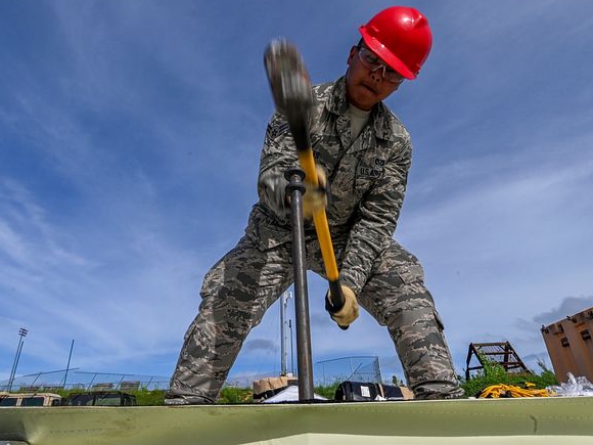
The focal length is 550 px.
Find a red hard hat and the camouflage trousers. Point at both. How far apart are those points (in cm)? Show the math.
Red hard hat: pixel (399, 39), depth ≈ 188.4 cm
Camouflage trousers: pixel (269, 280), depth ≈ 190.8 cm
Offset across the image ≈ 93.5 cm
Depth offset = 190.8 - 188.4 = 2.4 cm
Distance = √(offset across the image² + depth offset²) = √(93.5² + 2.4²) = 93.5 cm
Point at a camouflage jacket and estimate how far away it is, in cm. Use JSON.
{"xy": [347, 175], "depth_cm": 204.3}
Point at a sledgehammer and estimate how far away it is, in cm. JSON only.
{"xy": [298, 122], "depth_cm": 136.9}
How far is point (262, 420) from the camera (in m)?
0.937
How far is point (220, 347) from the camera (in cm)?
179.4
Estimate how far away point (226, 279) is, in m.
1.884
